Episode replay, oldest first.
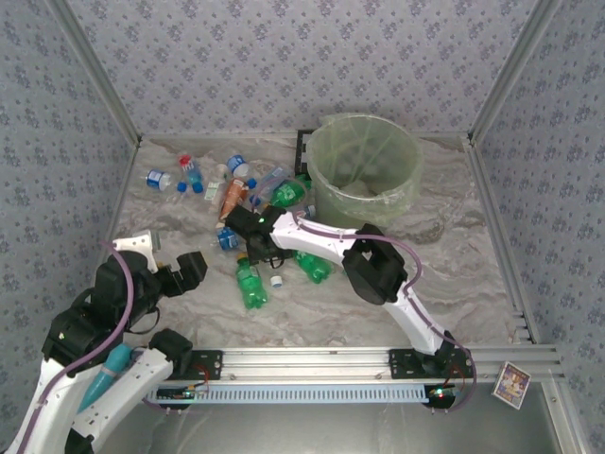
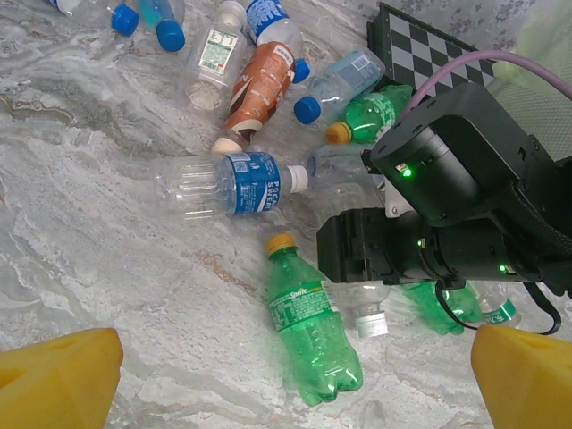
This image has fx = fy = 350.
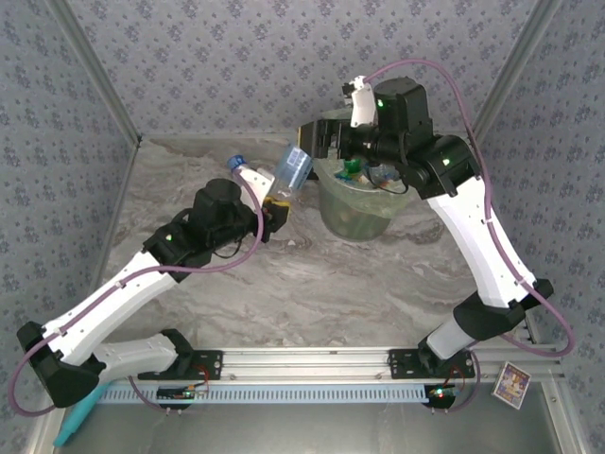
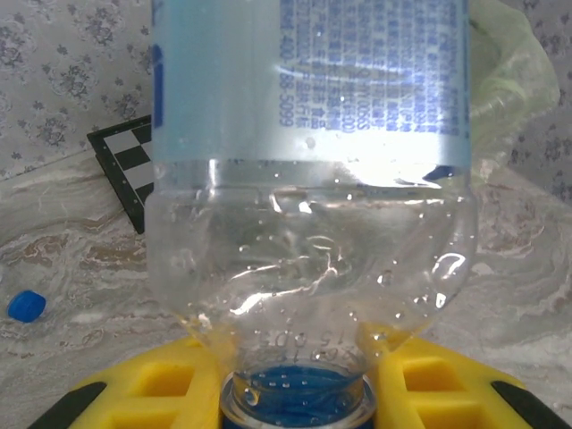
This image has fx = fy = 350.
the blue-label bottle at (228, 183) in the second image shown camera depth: 33.1 centimeters
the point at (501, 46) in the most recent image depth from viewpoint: 26.8 centimeters
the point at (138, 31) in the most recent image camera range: 51.3 centimeters
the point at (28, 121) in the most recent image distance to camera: 49.5 centimeters
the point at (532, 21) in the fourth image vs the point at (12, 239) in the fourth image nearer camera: The point at (12, 239) in the fourth image
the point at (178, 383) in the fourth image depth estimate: 7.1 centimeters
